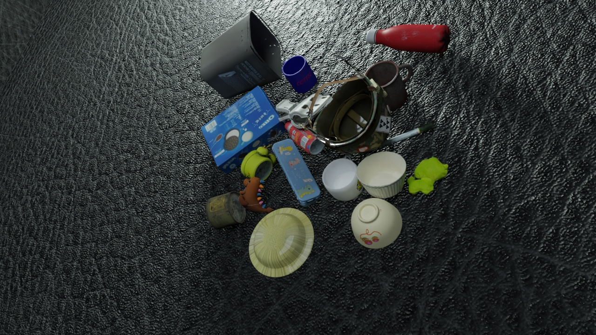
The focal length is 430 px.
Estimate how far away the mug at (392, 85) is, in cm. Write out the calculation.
Edges: (375, 63), (403, 104)
Real size parallel to the image plane ≈ 13.2 cm
Size in the image = √((403 - 375)² + (104 - 63)²) = 50 px
Depth = focal length · real size / size in the image = 430 · 13.2 / 50 = 113.5 cm
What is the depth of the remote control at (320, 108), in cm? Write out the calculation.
Edges: (332, 94), (311, 118)
Real size parallel to the image plane ≈ 9.2 cm
Size in the image = √((332 - 311)² + (118 - 94)²) = 32 px
Depth = focal length · real size / size in the image = 430 · 9.2 / 32 = 123.6 cm
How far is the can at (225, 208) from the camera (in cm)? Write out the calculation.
Edges: (207, 218), (245, 208)
Real size parallel to the image plane ≈ 10.6 cm
Size in the image = √((245 - 207)² + (218 - 208)²) = 39 px
Depth = focal length · real size / size in the image = 430 · 10.6 / 39 = 116.9 cm
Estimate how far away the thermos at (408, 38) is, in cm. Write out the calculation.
Edges: (366, 37), (450, 39)
Real size parallel to the image plane ≈ 23.7 cm
Size in the image = √((450 - 366)² + (39 - 37)²) = 84 px
Depth = focal length · real size / size in the image = 430 · 23.7 / 84 = 121.3 cm
